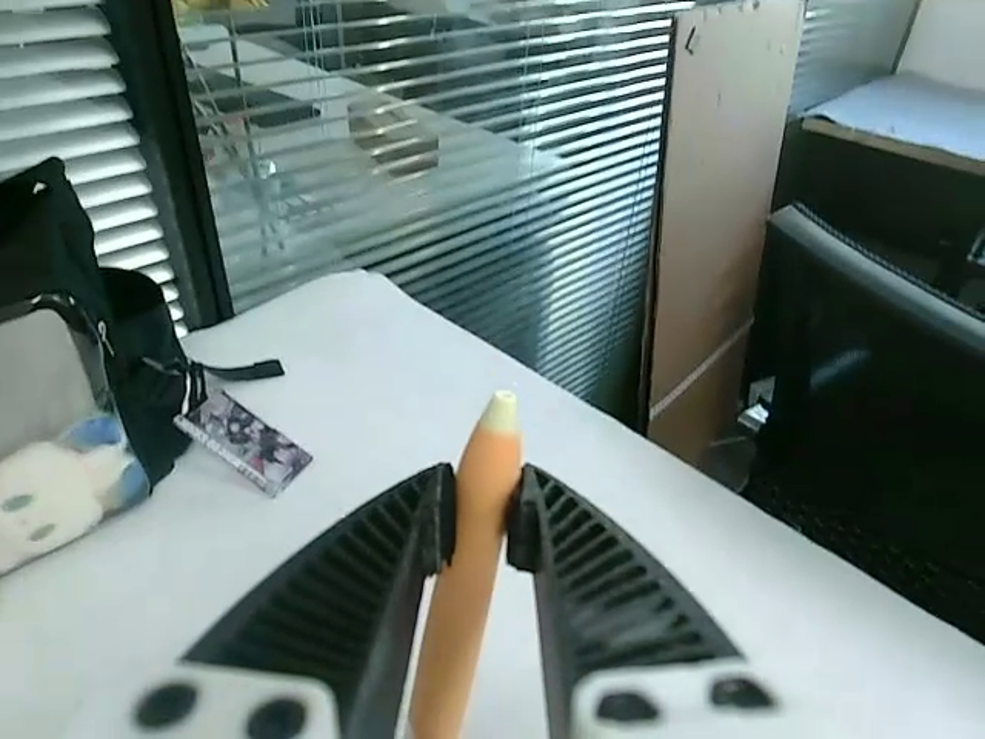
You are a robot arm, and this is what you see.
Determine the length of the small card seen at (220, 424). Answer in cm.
9.6cm
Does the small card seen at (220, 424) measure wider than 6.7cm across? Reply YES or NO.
NO
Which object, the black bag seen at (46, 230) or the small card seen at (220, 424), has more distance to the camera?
the small card
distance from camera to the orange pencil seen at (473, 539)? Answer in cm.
13.6cm
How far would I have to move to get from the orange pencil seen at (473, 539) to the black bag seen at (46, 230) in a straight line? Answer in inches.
16.8in
